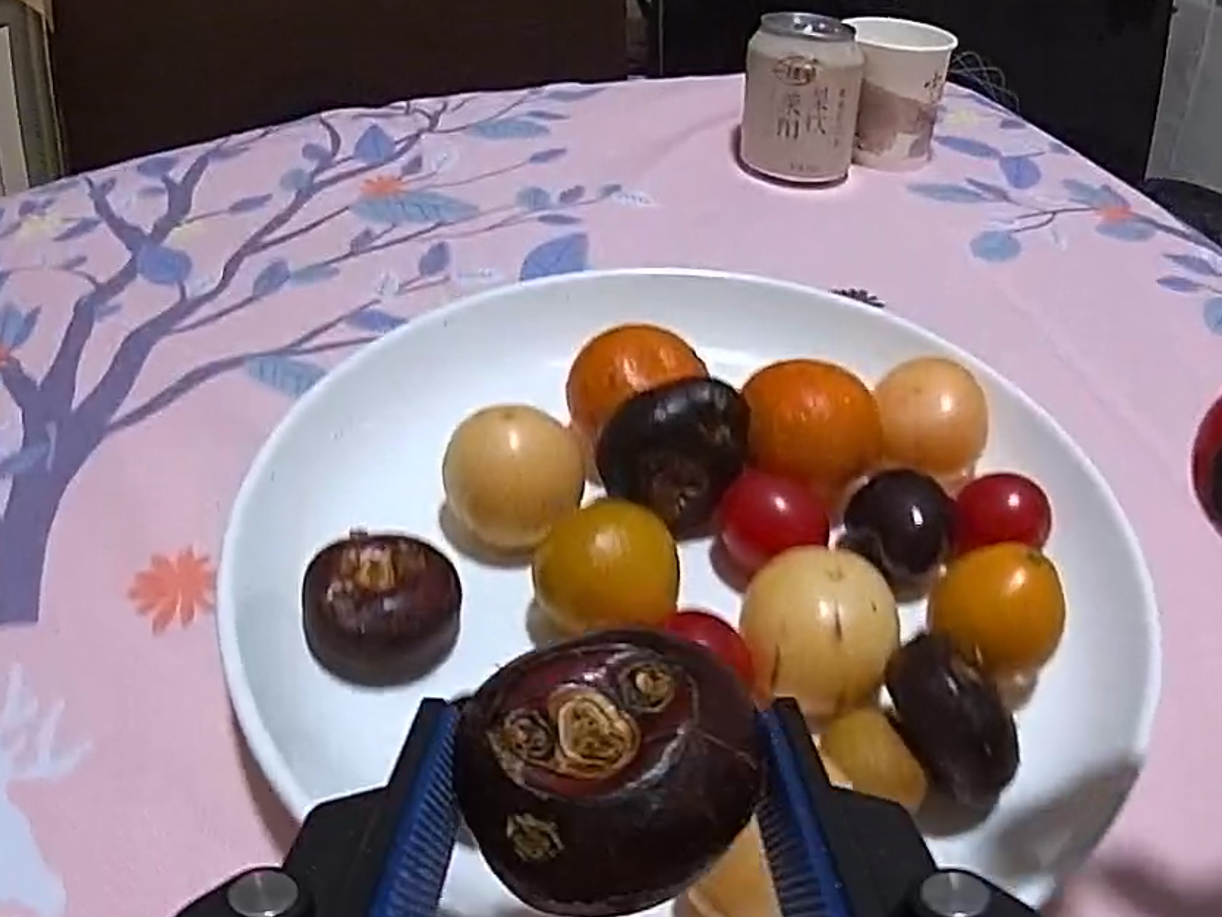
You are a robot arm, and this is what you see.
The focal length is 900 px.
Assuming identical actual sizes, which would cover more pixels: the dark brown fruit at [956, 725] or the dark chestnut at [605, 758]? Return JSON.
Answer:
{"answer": "the dark chestnut"}
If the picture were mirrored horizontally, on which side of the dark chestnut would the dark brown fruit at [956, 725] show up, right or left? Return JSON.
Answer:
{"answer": "left"}
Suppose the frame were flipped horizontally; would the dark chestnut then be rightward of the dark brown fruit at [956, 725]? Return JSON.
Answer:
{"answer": "yes"}
